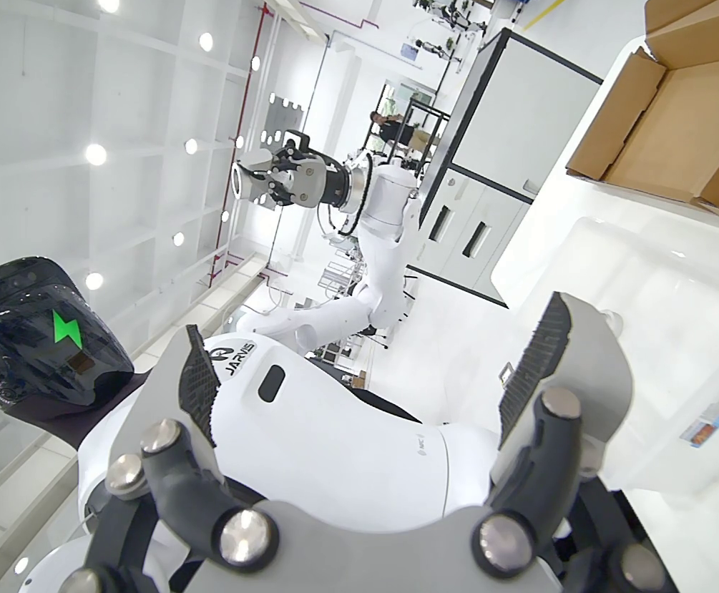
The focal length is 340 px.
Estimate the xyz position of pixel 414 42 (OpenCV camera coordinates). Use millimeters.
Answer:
(857, -4196, 5637)

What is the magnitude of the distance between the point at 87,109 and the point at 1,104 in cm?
83.1

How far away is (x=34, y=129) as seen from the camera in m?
3.10

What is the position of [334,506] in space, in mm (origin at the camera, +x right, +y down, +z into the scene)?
(-31, 225, 360)

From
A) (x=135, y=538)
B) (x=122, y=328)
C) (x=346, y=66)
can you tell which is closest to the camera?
(x=135, y=538)

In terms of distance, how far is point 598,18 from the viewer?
236.1 centimetres

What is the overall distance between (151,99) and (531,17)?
4.67 meters

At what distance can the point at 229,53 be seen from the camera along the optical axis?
203.05 inches

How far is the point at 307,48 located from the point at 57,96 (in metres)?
4.14

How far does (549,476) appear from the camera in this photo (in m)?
0.06

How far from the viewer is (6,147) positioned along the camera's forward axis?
115.20 inches

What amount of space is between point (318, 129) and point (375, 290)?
6.42m

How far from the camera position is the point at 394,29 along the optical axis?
5.60 meters

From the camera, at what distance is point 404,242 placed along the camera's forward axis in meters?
0.63

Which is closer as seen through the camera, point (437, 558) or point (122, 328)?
point (437, 558)

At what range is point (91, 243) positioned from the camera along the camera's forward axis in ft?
13.54

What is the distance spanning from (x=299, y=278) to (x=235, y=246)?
1.39 m

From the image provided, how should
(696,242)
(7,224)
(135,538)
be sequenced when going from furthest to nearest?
(7,224), (696,242), (135,538)

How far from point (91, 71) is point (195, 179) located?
2.15 meters

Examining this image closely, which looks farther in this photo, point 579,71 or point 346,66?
point 346,66

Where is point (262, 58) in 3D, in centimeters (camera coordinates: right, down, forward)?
(-168.6, -402.5, 592.0)

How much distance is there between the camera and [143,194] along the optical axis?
4.63m

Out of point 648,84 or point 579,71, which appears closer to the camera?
point 648,84
